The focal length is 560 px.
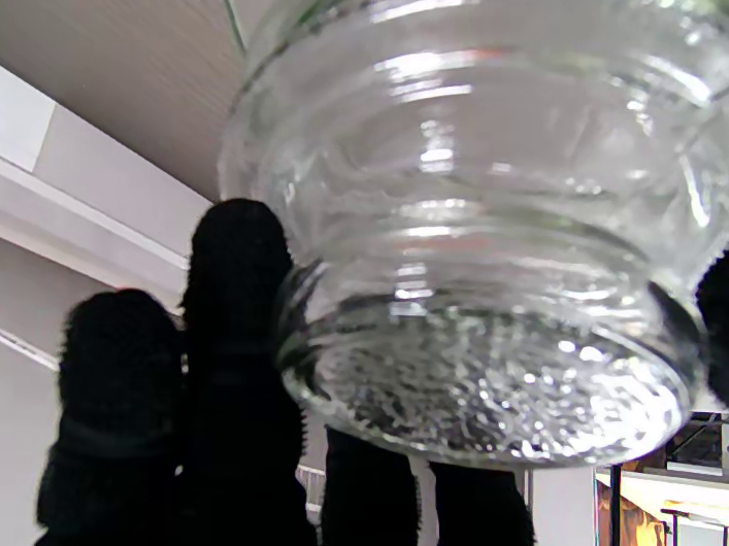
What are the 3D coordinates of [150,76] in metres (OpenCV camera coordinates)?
(-0.121, -0.111, 0.316)

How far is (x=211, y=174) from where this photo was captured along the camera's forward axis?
0.40 m

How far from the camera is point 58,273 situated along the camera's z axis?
13.26 inches

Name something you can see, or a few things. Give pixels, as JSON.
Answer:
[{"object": "jar", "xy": [507, 200]}]

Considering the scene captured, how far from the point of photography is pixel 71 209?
34.7 centimetres

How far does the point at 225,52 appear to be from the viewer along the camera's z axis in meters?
0.29

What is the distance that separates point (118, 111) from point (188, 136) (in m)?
0.04

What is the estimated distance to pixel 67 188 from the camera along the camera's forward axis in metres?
0.35

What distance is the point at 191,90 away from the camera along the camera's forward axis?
12.68 inches

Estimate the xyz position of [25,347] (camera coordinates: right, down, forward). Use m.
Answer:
(-0.197, 0.043, 0.310)

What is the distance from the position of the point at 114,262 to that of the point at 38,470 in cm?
13.9

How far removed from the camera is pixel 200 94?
0.33 metres

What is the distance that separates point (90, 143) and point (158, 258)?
8.8 cm

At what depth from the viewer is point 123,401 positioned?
0.07m

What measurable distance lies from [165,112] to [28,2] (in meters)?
0.09
